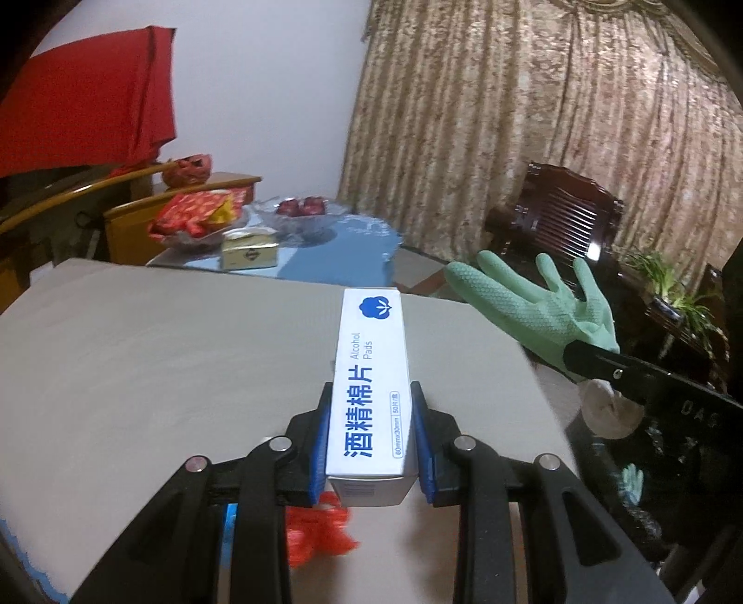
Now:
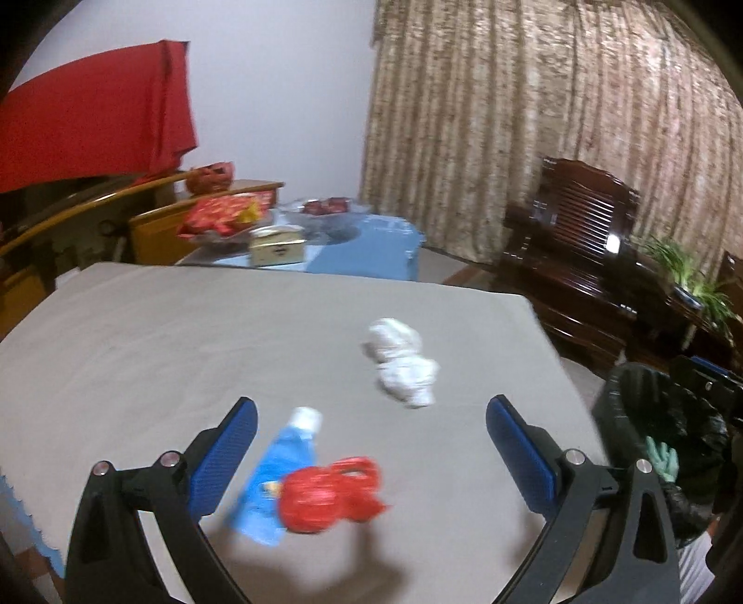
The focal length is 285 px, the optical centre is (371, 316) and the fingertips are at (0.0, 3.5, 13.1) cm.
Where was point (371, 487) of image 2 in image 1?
[342, 521]
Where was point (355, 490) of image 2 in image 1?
[326, 525]
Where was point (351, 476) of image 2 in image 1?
[323, 510]
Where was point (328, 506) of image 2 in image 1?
[298, 545]
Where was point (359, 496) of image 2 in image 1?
[329, 535]
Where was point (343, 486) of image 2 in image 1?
[314, 525]
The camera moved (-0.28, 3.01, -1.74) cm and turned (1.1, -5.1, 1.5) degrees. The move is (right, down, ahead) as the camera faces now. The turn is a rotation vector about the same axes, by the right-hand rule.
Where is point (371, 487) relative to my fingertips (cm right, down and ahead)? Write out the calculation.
Same point in image 1: (342, 521)
Lens distortion: too large to triangulate
Depth ~ 20.5 cm
Right of the camera ~ 0.0 cm
Down from the camera ~ 14.1 cm
Offset = (right, down, depth) - fingertips = (0.0, 14.1, 20.5) - (0.0, 3.5, 13.1) = (0.0, 10.6, 7.4) cm
Between the fingers? no
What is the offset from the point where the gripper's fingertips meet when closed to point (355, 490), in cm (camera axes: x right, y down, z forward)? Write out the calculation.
Same point in image 1: (326, 525)
Lens distortion: too large to triangulate
Depth ~ 18.4 cm
Right of the camera ~ -1.2 cm
Down from the camera ~ 13.0 cm
Offset = (right, down, depth) - fingertips = (-1.2, 13.0, 18.4) - (0.0, 3.5, 13.1) = (-1.2, 9.5, 5.3) cm
Between the fingers? no
